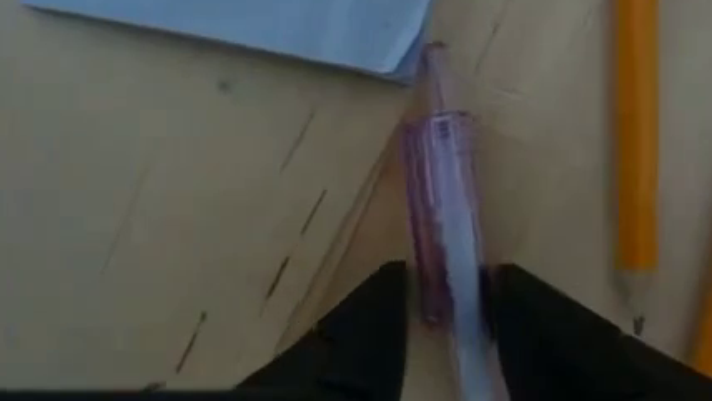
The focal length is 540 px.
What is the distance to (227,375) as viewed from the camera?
0.109 metres

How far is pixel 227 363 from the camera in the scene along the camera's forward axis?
10.9cm

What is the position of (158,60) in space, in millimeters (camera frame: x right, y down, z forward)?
(-35, -25, 100)

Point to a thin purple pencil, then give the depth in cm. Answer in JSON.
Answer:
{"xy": [438, 172], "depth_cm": 9.0}

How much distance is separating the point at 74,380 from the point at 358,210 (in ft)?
0.216

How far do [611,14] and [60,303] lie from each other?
0.386 feet

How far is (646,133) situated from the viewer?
9.2cm

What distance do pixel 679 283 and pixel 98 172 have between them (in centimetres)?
11.3

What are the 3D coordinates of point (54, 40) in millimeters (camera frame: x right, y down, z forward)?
(-54, -29, 102)

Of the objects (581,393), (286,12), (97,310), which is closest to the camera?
(581,393)

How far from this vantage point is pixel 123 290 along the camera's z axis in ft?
0.356

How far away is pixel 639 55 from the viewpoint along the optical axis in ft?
0.296

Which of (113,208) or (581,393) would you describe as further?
(113,208)

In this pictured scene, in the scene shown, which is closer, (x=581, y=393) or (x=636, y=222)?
(x=581, y=393)

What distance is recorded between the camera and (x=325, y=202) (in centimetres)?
10.2

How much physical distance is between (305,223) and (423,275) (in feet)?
0.080

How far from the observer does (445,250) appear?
91 millimetres

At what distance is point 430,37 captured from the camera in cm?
9.6
